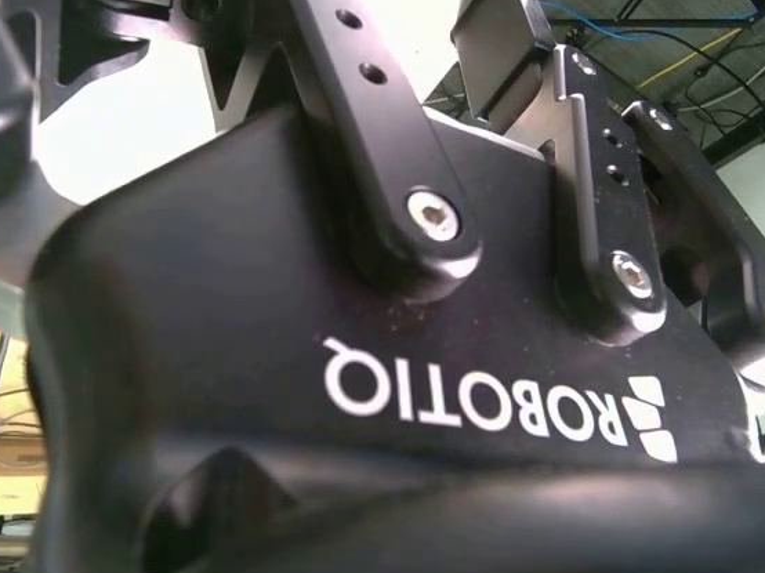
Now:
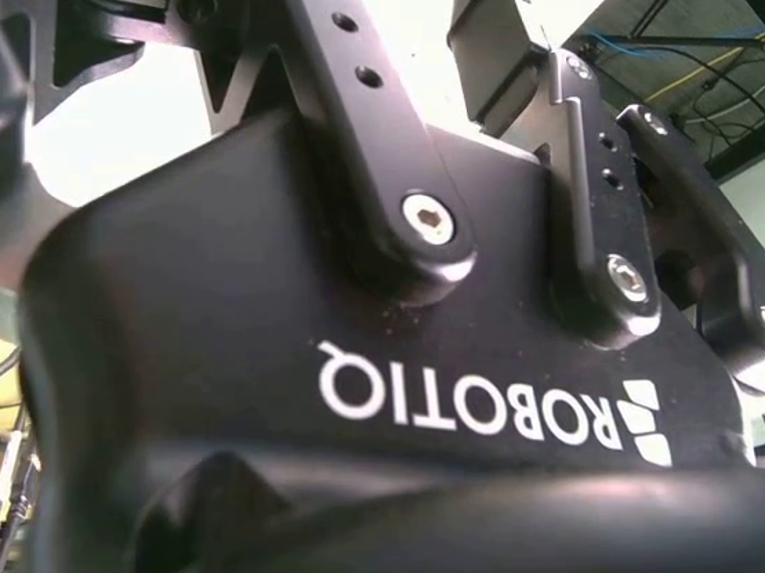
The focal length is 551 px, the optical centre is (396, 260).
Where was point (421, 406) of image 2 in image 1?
moved
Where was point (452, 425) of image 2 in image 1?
moved
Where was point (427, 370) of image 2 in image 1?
moved
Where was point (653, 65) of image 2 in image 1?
[643, 51]
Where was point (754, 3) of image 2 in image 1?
out of view
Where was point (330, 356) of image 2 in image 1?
moved
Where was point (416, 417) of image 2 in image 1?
moved
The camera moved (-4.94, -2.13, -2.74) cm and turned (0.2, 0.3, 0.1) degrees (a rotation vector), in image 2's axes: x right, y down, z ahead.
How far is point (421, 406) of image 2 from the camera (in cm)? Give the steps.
Same point in image 1: it moved, so can't triangulate
Depth by eye: about 6.9 cm
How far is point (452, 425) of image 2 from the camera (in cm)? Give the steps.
Same point in image 1: it moved, so can't triangulate
Depth by eye: about 7.0 cm
